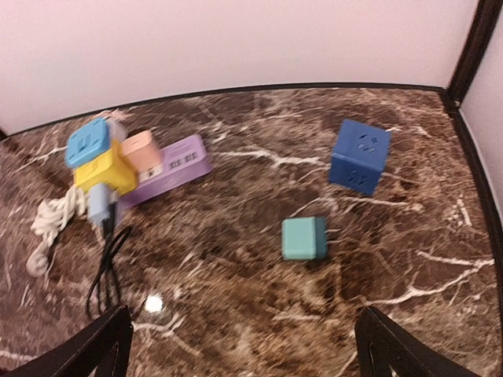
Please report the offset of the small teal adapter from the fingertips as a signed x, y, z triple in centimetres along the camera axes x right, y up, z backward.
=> (6.0, 0.1, -17.6)
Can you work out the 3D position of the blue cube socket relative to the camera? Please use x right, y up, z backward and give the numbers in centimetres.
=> (12.4, 3.5, -26.6)
